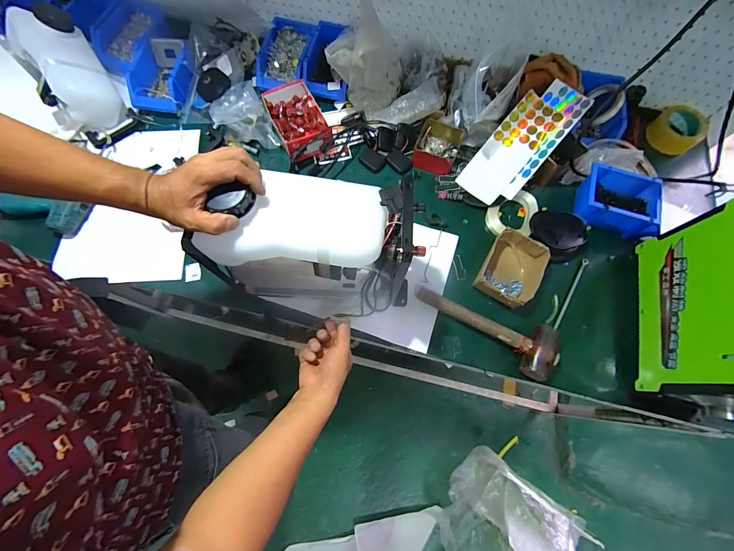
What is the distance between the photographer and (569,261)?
27.63 inches

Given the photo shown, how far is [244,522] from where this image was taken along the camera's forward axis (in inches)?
13.35

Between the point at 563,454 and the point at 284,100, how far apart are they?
4.916ft

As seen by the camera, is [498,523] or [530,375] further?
[498,523]

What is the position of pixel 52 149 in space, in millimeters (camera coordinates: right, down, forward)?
(-330, -132, 342)

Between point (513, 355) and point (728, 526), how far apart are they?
1.354m

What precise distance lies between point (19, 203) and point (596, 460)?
6.165ft

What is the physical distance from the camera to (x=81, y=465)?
0.718 feet

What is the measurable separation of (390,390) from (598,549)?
91.1cm

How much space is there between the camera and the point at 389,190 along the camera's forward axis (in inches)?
17.53

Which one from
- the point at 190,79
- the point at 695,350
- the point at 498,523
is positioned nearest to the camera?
the point at 695,350

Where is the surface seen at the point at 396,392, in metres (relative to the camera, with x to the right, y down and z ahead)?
(0.118, 0.468, 1.293)

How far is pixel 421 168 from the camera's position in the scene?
0.777 meters

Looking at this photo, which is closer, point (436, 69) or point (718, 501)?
point (436, 69)

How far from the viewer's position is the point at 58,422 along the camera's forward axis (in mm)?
216

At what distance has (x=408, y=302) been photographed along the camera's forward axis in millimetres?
672

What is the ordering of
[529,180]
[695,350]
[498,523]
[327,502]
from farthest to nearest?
[327,502], [498,523], [529,180], [695,350]

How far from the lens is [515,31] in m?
0.765

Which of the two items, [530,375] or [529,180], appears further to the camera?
[529,180]

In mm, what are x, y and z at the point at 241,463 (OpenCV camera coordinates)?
(-151, 228, 394)

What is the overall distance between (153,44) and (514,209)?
965 mm

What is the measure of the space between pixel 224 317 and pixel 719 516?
200.3 cm

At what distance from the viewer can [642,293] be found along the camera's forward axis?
0.645m
